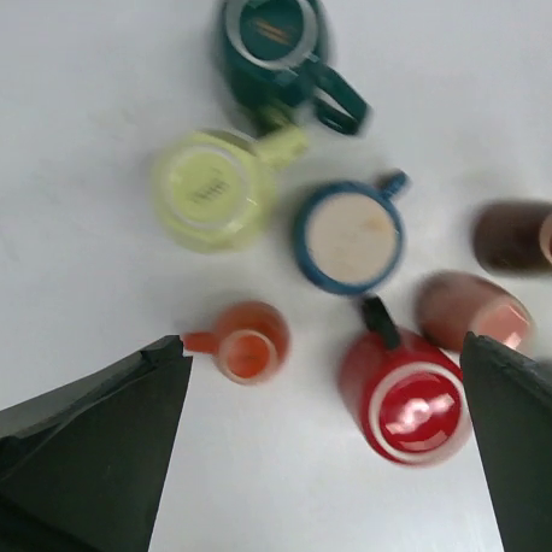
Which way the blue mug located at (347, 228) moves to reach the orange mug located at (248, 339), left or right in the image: left.
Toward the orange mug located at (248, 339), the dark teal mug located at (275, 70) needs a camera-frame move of 2.6 cm left, 15.8 cm down and 6.8 cm forward.
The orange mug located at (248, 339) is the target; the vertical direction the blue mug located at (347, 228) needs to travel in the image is down.
